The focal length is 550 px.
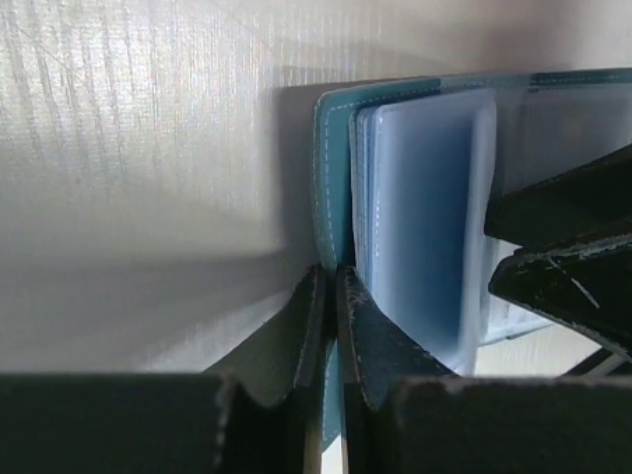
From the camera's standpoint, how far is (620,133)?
200mm

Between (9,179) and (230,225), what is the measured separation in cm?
4.8

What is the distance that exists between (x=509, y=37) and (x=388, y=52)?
0.059 meters

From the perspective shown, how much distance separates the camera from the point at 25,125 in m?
0.099

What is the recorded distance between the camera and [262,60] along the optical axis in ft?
0.410

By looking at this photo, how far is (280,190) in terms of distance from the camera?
0.138 metres

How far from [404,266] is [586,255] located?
4.9 cm

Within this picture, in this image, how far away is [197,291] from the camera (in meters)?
0.131

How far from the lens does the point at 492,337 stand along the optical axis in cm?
20.1

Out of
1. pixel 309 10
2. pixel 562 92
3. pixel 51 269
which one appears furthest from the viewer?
pixel 562 92

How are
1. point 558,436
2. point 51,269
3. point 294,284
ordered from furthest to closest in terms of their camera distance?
point 294,284, point 51,269, point 558,436

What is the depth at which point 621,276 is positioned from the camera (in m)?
0.142

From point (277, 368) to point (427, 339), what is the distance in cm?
10.1

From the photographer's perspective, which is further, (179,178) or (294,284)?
(294,284)

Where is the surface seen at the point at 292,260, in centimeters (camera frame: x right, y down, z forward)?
(-0.6, 0.6, 14.7)

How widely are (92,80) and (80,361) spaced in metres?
0.058

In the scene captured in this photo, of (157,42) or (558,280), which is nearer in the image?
(157,42)

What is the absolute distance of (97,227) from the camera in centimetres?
11.2

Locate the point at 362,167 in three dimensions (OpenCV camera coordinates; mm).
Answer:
(12, -18, 137)

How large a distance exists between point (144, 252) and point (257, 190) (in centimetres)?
3.0

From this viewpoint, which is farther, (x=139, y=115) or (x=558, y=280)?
(x=558, y=280)

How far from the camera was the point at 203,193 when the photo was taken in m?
0.125

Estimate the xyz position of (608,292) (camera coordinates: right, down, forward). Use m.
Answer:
(0.079, 0.015, 0.145)
